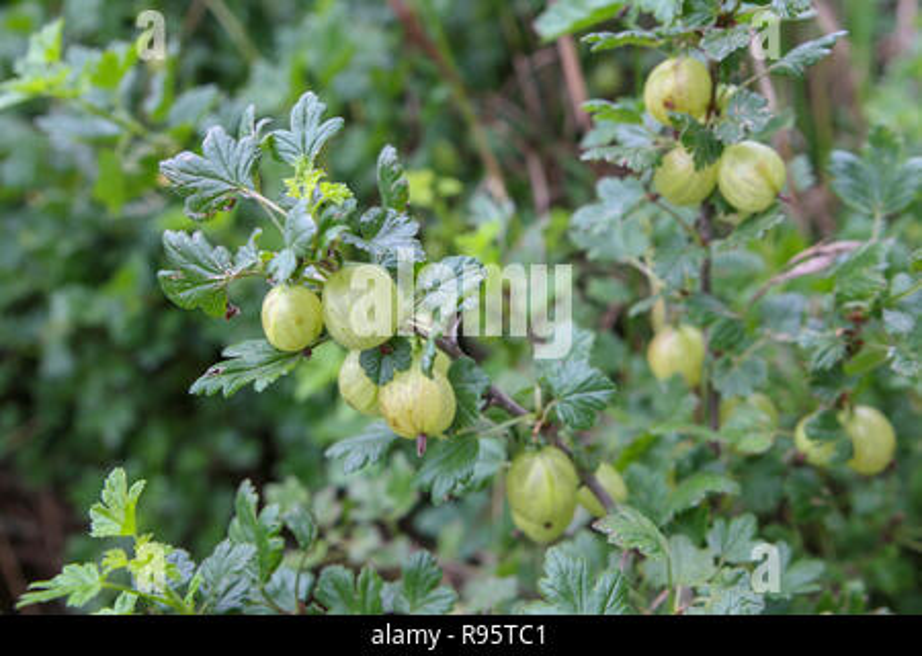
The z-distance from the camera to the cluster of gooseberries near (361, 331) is 0.28 m.
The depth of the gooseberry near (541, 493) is 0.32 m.
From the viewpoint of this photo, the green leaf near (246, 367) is 0.30 m away.
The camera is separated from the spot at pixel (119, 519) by 0.30 m.
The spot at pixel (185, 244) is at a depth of 0.29 m.
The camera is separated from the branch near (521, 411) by 0.33 m.
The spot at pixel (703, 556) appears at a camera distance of 0.33 m.
